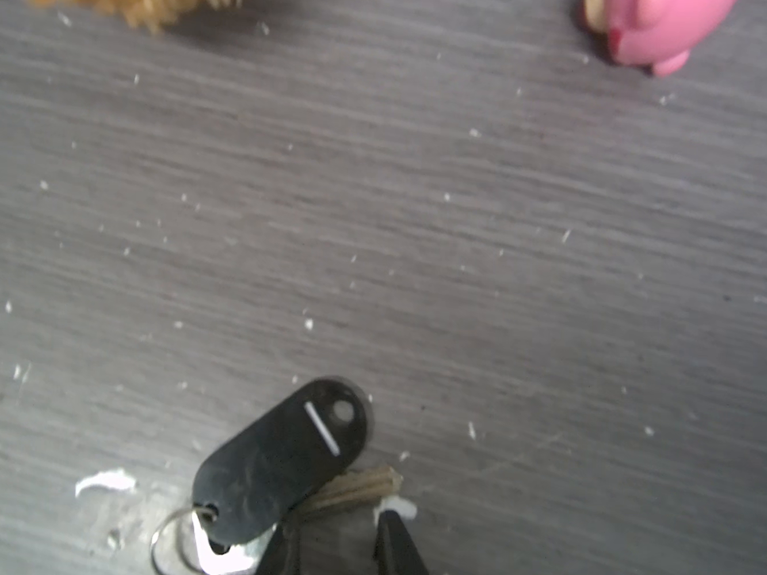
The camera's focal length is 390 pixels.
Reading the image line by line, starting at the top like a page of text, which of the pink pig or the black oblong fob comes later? the black oblong fob
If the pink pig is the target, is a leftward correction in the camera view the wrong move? yes
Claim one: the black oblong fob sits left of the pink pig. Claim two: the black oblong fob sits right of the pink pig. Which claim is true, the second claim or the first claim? the first claim
